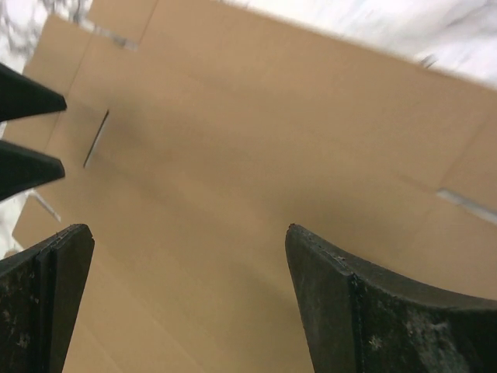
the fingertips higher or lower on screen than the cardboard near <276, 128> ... lower
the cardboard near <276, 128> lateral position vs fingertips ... 5.8 centimetres right
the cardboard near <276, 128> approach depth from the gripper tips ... 9.8 centimetres
